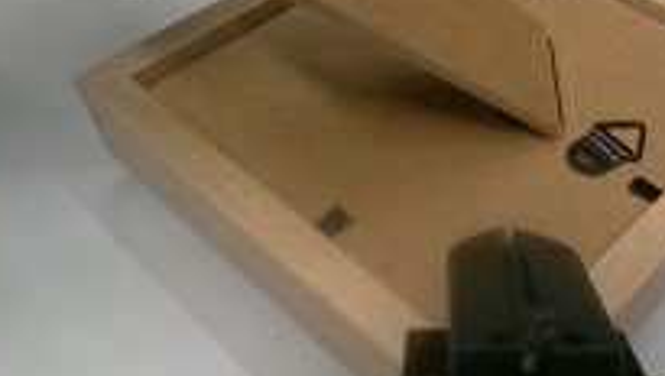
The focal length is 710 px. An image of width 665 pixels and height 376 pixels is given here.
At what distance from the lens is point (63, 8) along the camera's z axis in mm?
240

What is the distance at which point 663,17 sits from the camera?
16.3 cm

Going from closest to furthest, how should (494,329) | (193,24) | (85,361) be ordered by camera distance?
(494,329), (85,361), (193,24)

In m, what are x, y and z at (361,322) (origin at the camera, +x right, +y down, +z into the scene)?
(0.005, 0.022, 0.114)

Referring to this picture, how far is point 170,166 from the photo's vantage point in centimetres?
14.6

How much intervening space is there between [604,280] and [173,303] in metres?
0.092

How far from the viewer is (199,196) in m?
0.142

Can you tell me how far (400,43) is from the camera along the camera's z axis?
0.130m

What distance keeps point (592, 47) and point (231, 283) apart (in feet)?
0.322

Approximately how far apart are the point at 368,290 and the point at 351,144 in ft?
0.127

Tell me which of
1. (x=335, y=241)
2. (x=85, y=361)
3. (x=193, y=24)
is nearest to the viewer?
(x=335, y=241)

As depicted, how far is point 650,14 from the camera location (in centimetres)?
16.6

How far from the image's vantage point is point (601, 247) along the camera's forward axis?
122 millimetres

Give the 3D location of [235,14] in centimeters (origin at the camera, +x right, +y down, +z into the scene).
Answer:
(-2.2, -4.0, 17.4)

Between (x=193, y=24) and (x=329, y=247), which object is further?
(x=193, y=24)

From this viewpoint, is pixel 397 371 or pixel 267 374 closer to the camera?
pixel 397 371

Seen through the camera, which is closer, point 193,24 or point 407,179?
point 407,179

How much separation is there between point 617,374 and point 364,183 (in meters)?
0.076

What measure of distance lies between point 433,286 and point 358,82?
5.7 centimetres

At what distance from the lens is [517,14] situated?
0.157 m

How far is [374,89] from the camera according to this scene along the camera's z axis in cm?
15.7

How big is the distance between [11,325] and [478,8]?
0.120 meters

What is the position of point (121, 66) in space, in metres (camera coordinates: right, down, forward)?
(-0.045, -0.026, 0.165)
